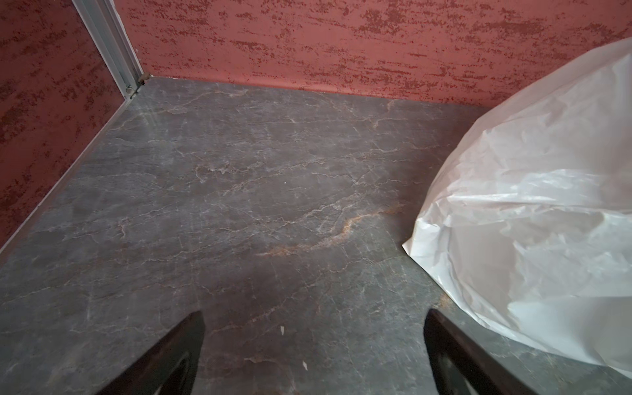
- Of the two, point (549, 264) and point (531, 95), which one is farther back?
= point (531, 95)
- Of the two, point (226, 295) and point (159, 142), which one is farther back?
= point (159, 142)
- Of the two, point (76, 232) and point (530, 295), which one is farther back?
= point (76, 232)
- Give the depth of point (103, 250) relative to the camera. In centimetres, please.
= 20.2
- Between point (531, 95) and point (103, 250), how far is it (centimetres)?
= 43.2
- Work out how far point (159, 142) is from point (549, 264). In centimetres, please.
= 40.6
